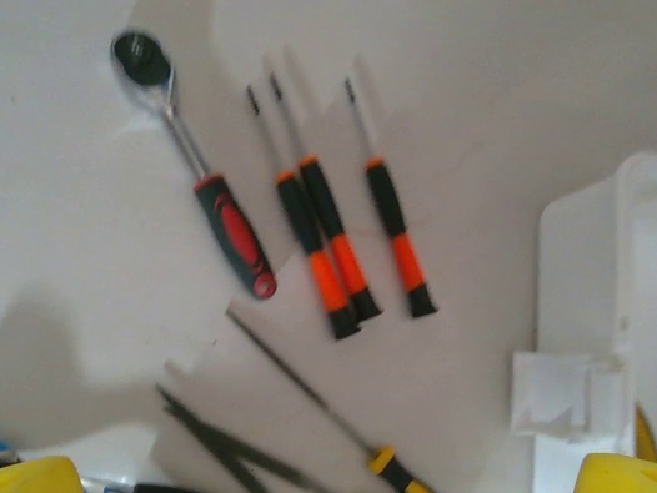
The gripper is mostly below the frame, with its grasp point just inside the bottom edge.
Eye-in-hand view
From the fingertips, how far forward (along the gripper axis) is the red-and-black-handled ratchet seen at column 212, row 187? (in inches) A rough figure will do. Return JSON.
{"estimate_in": 7}
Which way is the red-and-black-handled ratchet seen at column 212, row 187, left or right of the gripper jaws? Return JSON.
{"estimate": "left"}
